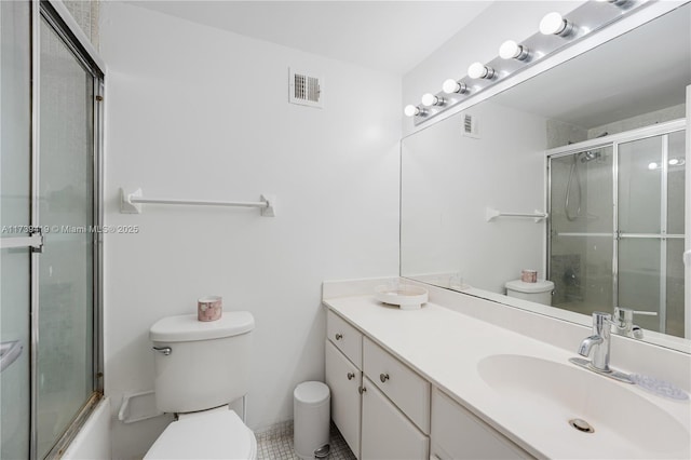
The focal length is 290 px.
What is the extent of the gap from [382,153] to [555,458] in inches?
65.3

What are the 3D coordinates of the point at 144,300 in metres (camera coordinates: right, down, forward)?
(-0.97, 0.34, 1.39)

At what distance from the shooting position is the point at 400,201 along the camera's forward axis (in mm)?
1968

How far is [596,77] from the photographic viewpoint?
1.02m

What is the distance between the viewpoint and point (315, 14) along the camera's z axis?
55.6 inches

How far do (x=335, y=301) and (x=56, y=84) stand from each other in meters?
1.52

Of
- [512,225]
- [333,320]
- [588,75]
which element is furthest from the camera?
[333,320]

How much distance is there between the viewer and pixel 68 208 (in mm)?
1117

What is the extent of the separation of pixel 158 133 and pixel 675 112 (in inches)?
76.9

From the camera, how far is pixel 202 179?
148cm

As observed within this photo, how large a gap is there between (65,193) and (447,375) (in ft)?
4.94

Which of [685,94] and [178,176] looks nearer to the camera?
[685,94]

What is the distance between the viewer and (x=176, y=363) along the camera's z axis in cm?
124

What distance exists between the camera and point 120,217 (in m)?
1.35

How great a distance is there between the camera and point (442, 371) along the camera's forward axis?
2.86 ft

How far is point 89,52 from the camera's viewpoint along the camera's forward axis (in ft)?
3.90

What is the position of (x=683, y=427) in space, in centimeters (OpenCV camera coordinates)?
(76, 44, 64)

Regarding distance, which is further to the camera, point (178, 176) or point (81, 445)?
point (178, 176)

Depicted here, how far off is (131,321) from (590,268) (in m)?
1.96

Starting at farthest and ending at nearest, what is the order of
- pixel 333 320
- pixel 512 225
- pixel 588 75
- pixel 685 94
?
pixel 333 320
pixel 512 225
pixel 588 75
pixel 685 94

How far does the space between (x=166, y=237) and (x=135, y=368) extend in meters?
0.65

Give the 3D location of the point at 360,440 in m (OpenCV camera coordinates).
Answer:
(0.06, 0.93, 1.27)

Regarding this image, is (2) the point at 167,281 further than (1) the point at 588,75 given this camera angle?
Yes
